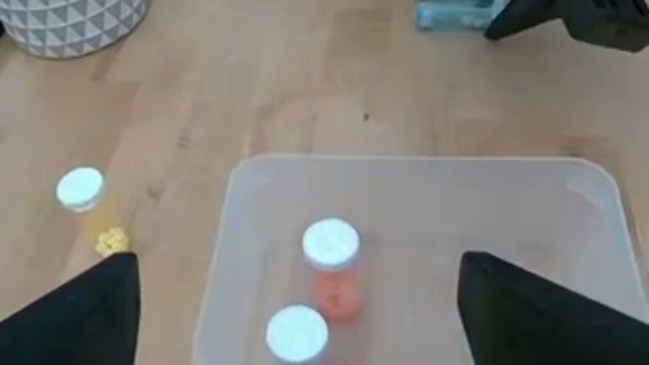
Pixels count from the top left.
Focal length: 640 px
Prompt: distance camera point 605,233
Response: About 0.314 metres

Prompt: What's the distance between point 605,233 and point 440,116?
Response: About 0.150 metres

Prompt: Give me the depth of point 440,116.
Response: About 0.437 metres

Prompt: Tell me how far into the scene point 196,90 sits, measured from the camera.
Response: About 0.472 metres

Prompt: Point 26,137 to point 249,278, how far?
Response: About 0.223 metres

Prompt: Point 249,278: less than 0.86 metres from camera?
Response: Yep

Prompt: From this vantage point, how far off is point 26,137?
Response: About 0.452 metres

